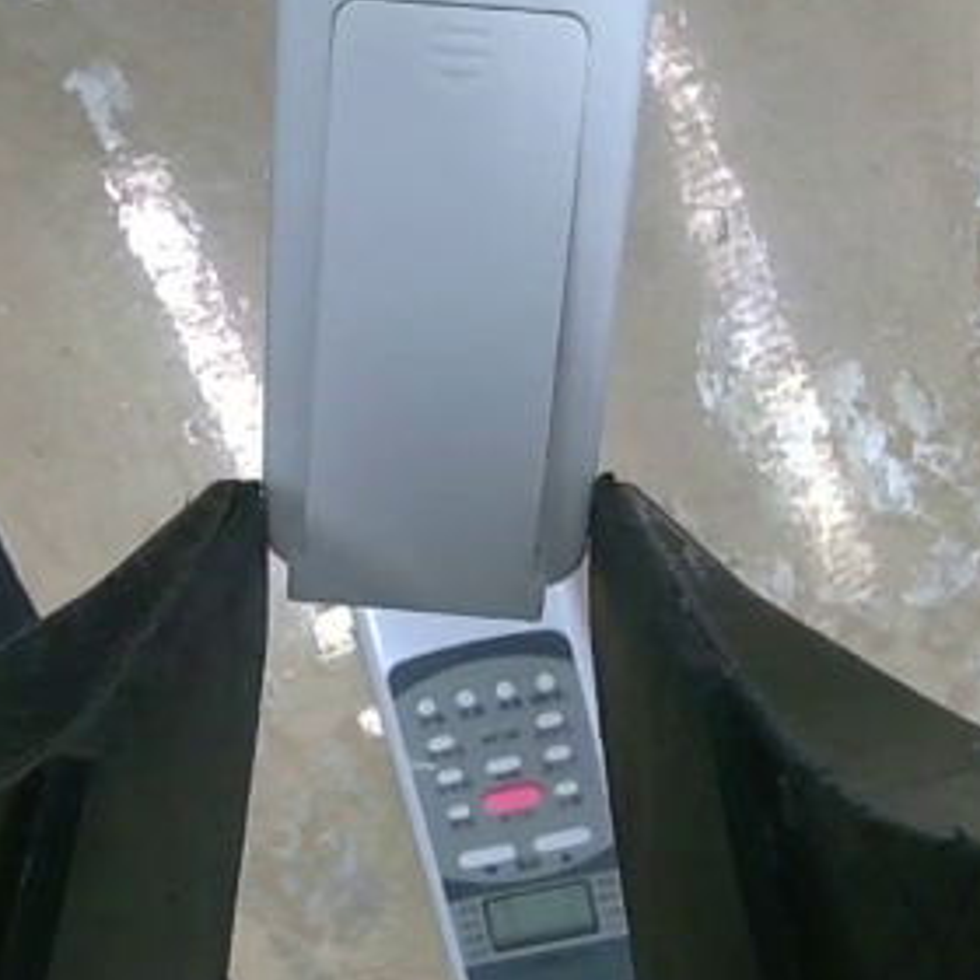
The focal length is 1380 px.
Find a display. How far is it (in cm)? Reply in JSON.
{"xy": [540, 915], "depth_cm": 34.4}
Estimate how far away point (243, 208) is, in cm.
32.1
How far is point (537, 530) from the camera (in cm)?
14.5
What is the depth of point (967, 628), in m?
0.344
